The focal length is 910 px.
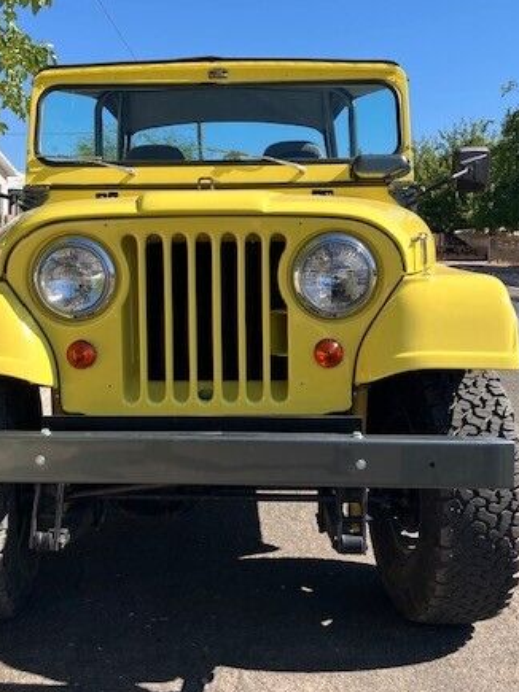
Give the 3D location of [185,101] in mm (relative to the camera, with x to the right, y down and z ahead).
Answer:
(-345, -1145, 4167)

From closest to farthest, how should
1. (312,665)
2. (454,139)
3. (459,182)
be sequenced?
(312,665), (459,182), (454,139)

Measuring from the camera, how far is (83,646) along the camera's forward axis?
3.15 meters

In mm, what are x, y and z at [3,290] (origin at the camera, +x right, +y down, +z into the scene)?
(-813, -177, 2845)

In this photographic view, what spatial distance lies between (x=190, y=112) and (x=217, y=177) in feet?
1.36

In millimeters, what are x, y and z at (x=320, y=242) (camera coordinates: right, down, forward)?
(192, -325, 2837)

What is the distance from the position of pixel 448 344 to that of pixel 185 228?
880 mm

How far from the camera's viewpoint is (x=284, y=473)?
8.55 feet

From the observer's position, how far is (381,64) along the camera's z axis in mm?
4183

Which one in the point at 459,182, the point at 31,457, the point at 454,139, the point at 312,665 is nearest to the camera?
the point at 31,457

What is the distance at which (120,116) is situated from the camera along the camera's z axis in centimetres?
419

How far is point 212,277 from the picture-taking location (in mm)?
2840

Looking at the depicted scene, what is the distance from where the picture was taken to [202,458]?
2.60 m

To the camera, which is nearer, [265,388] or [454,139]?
[265,388]

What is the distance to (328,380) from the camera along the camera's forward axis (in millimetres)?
2905

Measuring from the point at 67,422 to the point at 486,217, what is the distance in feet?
118

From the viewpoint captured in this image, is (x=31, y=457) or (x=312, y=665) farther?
(x=312, y=665)

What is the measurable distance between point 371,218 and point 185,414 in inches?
33.5

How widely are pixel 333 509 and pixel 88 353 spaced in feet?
3.19

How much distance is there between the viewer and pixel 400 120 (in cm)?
423

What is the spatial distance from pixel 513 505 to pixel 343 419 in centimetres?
63

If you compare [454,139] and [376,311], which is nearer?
[376,311]

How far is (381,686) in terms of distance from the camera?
9.66 ft
